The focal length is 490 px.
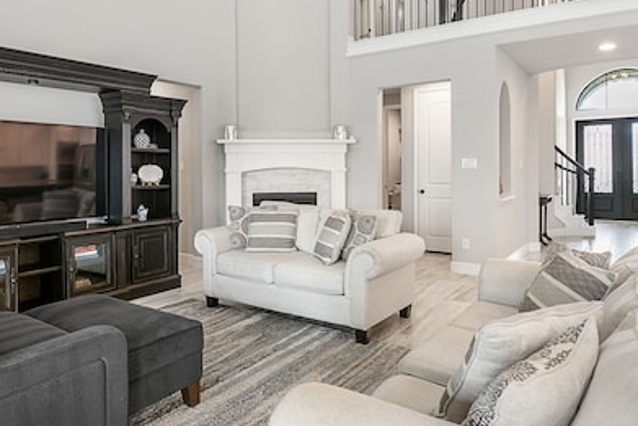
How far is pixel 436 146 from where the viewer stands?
703 cm

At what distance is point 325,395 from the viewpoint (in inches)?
50.1

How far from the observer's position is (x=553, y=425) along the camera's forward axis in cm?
117

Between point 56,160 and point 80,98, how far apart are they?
745mm

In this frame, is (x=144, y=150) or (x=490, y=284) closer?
(x=490, y=284)

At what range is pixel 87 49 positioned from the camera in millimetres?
4580

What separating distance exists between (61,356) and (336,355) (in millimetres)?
1909

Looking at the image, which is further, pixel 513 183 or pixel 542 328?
pixel 513 183

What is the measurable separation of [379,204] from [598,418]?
5.34m

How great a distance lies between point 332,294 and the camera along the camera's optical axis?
11.7ft

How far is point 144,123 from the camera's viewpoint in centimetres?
509

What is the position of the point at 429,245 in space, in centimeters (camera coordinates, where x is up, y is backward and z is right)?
(-44, -718, 154)

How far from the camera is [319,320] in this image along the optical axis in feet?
12.2

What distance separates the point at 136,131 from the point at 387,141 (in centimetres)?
449

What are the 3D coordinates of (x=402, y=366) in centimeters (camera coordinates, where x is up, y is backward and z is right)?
(-61, -207, 32)

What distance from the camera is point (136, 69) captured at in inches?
199

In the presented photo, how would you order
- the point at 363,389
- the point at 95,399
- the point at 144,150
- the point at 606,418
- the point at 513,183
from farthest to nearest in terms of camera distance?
the point at 513,183
the point at 144,150
the point at 363,389
the point at 95,399
the point at 606,418

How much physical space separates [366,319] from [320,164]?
3157 mm

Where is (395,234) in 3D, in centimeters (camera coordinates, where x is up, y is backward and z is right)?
(-15, -386, 57)

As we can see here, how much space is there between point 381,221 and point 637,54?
446 centimetres

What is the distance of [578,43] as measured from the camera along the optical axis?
5.39m

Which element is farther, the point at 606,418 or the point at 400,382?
the point at 400,382

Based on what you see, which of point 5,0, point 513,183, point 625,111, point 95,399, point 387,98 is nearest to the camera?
point 95,399
